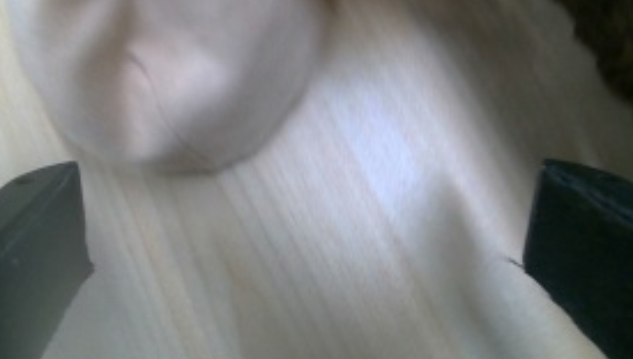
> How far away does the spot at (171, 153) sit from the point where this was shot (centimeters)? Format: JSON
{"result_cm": 10.9}
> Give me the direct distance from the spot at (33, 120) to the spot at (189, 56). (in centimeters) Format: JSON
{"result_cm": 5.4}
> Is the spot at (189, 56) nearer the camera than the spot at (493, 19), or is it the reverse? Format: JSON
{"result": "spot at (189, 56)"}
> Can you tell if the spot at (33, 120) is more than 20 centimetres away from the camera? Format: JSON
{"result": false}
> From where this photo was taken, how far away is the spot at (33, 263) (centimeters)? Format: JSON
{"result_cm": 7.1}
